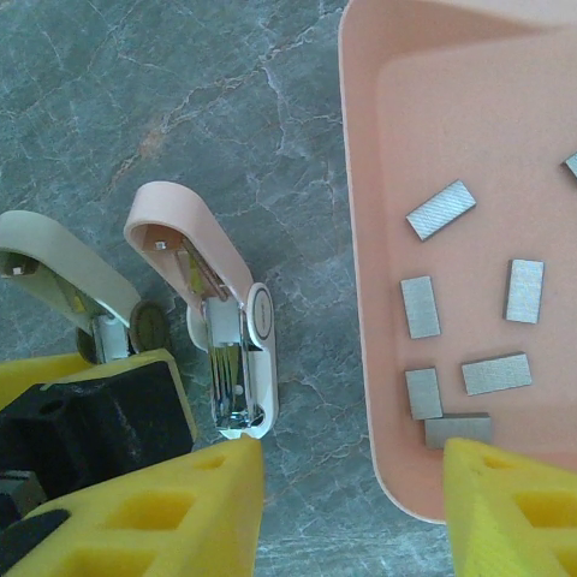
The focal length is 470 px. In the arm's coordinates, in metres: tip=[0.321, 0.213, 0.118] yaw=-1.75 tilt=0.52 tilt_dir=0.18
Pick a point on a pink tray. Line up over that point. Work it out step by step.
Pink tray: at (480, 93)
Spot straight below the gripper: (398, 385)
Error right in the picture ≈ 0.032 m
Error up in the picture ≈ 0.116 m
Picture right, in the arm's axes = (cos(yaw), sin(yaw)) = (cos(-1.75), sin(-1.75)) = (-0.178, -0.984)
Picture up, in the arm's axes = (-sin(yaw), cos(yaw)) = (0.984, -0.178)
Move = error right × picture right + error up × picture up = 0.032 × (-0.178, -0.984) + 0.116 × (0.984, -0.178) = (0.108, -0.052) m
Target = tip + move = (0.321, 0.213) + (0.108, -0.052) = (0.429, 0.161) m
Distance to move = √(0.108² + (-0.052)²) = 0.120 m
Lined up before the move (within 0.02 m)? 0.120 ≥ 0.02, so no
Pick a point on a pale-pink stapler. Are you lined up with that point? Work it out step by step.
Pale-pink stapler: at (172, 228)
Spot straight below the gripper: (398, 385)
Error right in the picture ≈ -0.066 m
Error up in the picture ≈ 0.054 m
Picture right, in the arm's axes = (cos(yaw), sin(yaw)) = (cos(-1.75), sin(-1.75)) = (-0.178, -0.984)
Picture up, in the arm's axes = (-sin(yaw), cos(yaw)) = (0.984, -0.178)
Move = error right × picture right + error up × picture up = -0.066 × (-0.178, -0.984) + 0.054 × (0.984, -0.178) = (0.065, 0.055) m
Target = tip + move = (0.321, 0.213) + (0.065, 0.055) = (0.386, 0.268) m
Distance to move = √(0.065² + 0.055²) = 0.085 m
Lined up (within 0.02 m)? 0.085 ≥ 0.02, so no
